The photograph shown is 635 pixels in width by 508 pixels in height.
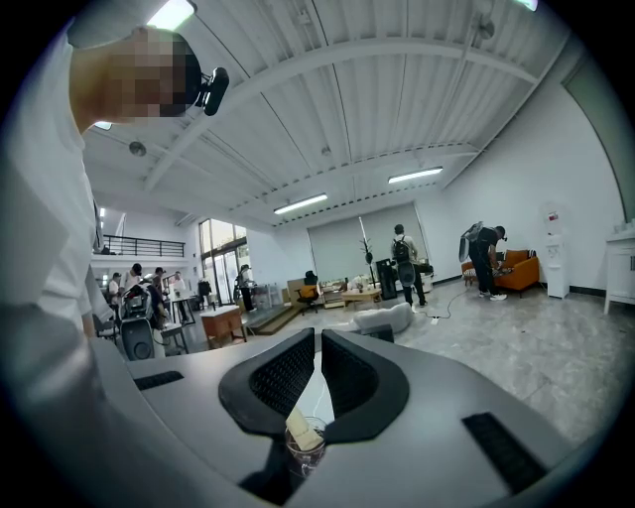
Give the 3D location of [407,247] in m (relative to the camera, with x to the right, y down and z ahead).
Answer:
(1.616, -0.142, 2.522)

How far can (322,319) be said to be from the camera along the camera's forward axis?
128.78 inches

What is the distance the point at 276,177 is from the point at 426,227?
4042 millimetres

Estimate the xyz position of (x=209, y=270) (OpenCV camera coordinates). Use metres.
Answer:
(-3.769, 0.520, 4.486)

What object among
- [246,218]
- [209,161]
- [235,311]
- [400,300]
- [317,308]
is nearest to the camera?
[209,161]

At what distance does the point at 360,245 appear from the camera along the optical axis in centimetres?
438.6

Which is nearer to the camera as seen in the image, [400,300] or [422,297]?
[422,297]

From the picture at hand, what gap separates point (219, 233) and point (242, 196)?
242.7cm

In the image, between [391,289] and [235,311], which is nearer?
[235,311]

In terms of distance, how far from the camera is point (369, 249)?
4.298 meters

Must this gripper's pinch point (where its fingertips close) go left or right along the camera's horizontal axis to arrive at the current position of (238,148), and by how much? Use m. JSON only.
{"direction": "left", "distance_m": 1.058}

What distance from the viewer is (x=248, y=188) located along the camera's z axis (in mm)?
2531

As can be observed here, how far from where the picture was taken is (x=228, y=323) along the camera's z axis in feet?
7.423

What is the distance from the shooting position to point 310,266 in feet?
14.991

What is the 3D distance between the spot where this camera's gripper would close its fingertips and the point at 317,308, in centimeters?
443.7

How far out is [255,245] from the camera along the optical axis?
16.182 ft

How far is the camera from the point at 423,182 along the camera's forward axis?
345.3cm

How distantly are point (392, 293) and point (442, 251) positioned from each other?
6.163ft

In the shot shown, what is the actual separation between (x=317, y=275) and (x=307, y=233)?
1.346m

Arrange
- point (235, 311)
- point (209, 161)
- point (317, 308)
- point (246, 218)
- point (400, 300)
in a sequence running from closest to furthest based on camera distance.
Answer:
1. point (209, 161)
2. point (235, 311)
3. point (400, 300)
4. point (246, 218)
5. point (317, 308)

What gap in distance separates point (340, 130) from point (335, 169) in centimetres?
88.2

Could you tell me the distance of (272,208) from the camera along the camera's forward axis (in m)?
3.593

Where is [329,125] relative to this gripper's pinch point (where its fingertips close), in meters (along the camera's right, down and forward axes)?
(0.143, -1.715, 1.456)

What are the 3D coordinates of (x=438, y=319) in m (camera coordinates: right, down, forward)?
(1.852, 1.010, 1.871)

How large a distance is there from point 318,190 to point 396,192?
8.007 feet

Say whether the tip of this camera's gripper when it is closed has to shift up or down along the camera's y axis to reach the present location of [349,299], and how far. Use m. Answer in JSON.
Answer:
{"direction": "down", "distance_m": 0.979}

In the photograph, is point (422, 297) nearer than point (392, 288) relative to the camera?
Yes
